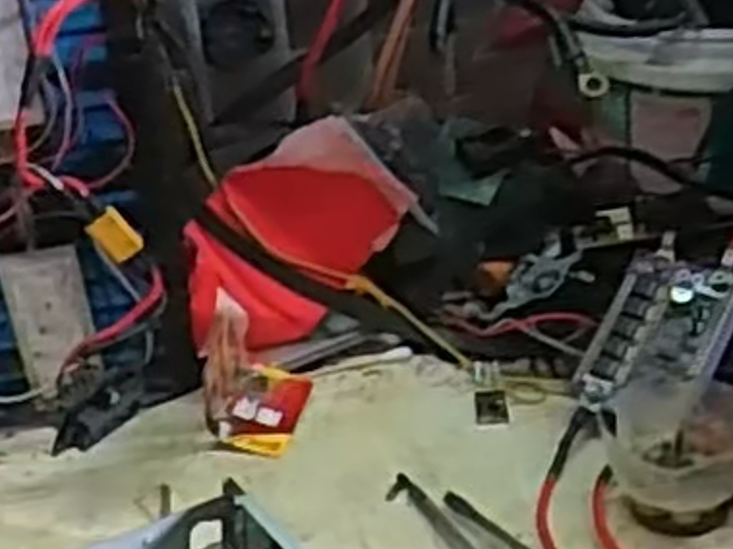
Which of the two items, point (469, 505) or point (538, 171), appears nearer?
point (469, 505)

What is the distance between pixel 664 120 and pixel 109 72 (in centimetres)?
30.7

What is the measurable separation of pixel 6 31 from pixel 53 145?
59 mm

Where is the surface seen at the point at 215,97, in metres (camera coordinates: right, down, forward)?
(-0.090, -0.105, 0.763)

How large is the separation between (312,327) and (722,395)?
21.9cm

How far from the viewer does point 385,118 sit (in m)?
0.718

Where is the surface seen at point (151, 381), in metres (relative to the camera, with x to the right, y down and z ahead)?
(-0.114, 0.057, 0.680)

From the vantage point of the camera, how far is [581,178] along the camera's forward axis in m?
0.762

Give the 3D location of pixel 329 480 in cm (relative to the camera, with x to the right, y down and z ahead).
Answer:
(-1.8, 9.8, 62.2)

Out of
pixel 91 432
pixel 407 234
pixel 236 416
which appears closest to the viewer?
pixel 91 432

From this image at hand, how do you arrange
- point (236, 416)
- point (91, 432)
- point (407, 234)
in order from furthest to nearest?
point (407, 234) > point (236, 416) > point (91, 432)

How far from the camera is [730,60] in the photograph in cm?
67.6

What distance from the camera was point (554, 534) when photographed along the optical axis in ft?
1.899

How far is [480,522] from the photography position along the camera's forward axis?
1.917 ft

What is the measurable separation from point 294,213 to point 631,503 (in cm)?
24.1

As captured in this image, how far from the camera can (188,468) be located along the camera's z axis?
2.087ft

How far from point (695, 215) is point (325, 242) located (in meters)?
0.196

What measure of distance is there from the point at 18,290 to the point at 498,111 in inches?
13.04

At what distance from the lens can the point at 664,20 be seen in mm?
688

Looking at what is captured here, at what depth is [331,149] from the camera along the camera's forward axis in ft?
2.237

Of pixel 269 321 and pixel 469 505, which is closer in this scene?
pixel 469 505

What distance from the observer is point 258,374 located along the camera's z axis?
2.214 feet

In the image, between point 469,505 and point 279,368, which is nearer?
point 469,505
